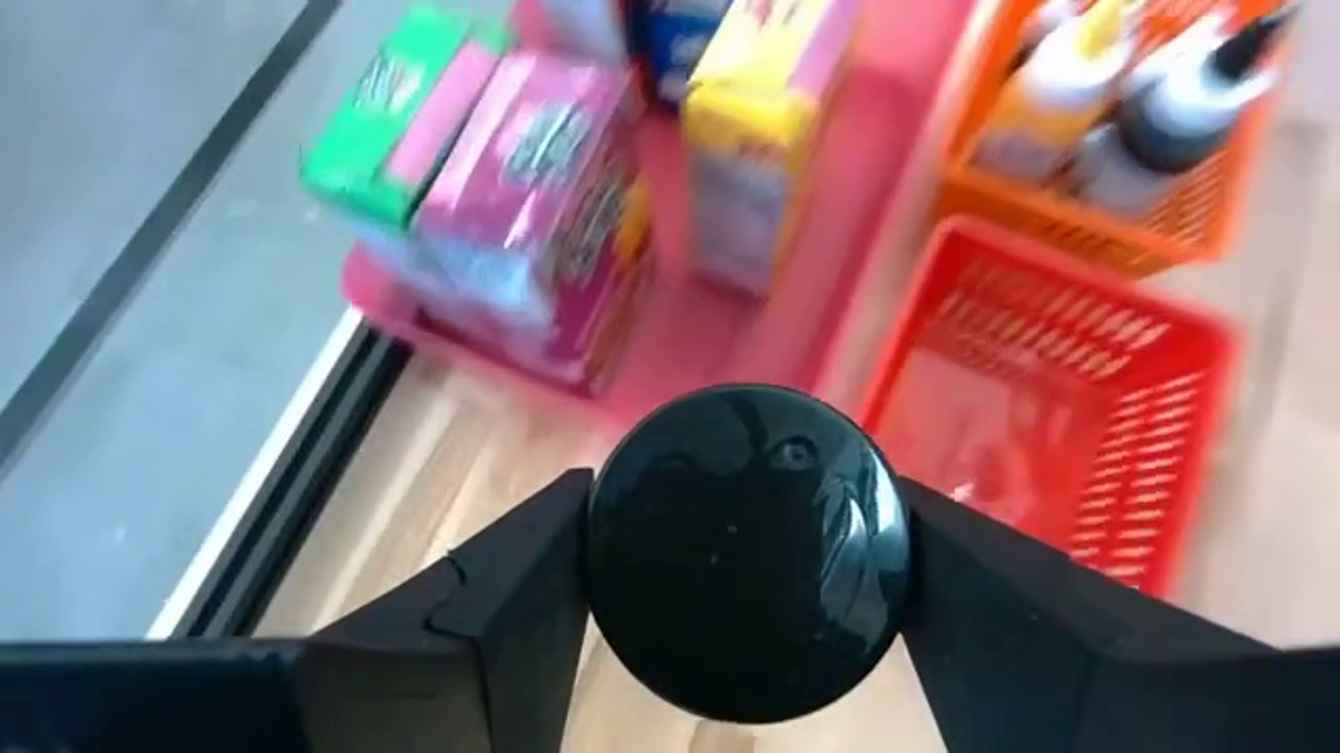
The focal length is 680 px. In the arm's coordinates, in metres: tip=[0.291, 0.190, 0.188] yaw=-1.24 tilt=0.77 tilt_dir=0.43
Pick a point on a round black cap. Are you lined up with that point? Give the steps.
Round black cap: pixel (748, 549)
Spot straight below the gripper: (739, 502)
Error right in the image: about 0.001 m
Error up in the image: about -0.011 m
Image right, in the arm's axes = (cos(yaw), sin(yaw)) = (cos(-1.24), sin(-1.24)) = (0.325, -0.946)
Image up, in the arm's axes = (-sin(yaw), cos(yaw)) = (0.946, 0.325)
Move = error right * image right + error up * image up = 0.001 * (0.325, -0.946) + (-0.011) * (0.946, 0.325) = (-0.010, -0.005) m
Goal = tip + move = (0.291, 0.190) + (-0.010, -0.005) = (0.281, 0.185) m
Length of the move = sqrt((-0.010)^2 + (-0.005)^2) = 0.011 m
Lined up (within 0.02 m)? 0.011 < 0.02, so yes
